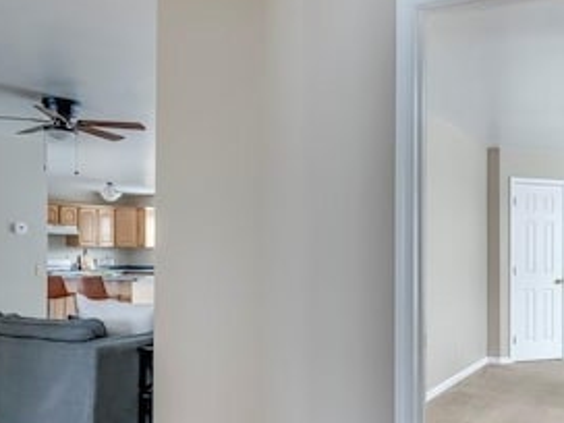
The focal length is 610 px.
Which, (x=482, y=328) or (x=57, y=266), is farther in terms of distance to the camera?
(x=57, y=266)

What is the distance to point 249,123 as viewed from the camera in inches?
93.4

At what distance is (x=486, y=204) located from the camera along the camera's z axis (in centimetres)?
641

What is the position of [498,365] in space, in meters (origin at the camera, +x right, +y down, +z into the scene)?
(2.29, 1.63, 6.11)

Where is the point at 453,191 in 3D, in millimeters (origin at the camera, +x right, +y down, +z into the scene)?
(1608, -182, 5576)

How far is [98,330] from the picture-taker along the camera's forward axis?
388 cm

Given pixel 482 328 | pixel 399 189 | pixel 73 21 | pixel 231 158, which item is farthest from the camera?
pixel 482 328

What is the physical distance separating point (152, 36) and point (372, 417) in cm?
265

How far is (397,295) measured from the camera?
198cm

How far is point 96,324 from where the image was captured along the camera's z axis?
3.88 meters

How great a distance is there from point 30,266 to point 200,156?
16.4ft

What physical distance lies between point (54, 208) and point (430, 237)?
7.37 meters

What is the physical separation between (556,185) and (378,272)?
17.7ft

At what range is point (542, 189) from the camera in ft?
21.6

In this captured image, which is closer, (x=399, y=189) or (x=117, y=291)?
(x=399, y=189)

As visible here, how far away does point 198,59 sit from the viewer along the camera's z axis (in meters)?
2.53

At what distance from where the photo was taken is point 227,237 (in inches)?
94.7

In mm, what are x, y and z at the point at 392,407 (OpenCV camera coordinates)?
(371, 652, 1970)

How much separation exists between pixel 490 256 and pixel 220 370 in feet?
15.6

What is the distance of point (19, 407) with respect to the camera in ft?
13.1

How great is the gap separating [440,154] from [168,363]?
11.5ft

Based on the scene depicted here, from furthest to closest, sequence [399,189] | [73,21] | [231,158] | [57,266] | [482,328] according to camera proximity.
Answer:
[57,266], [482,328], [73,21], [231,158], [399,189]

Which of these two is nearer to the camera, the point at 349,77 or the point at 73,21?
the point at 349,77
